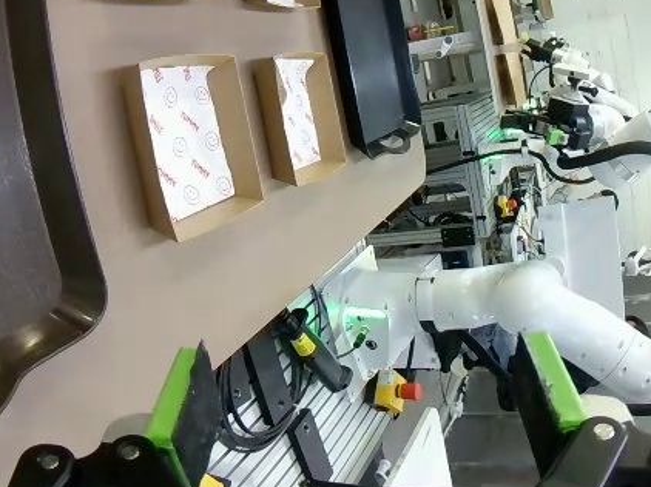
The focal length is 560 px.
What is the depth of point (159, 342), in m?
0.41
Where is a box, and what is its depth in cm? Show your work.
Location: (222, 77)
Opposite edges: (175, 58), (211, 228)
Size in pixels = sqrt((211 - 175)^2 + (228 - 58)^2) = 174 px
Real size ≈ 15.5 cm
Depth = focal length * real size / size in pixels = 560 * 15.5 / 174 = 49.9 cm
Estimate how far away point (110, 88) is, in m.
0.40
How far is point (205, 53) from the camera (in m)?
0.52
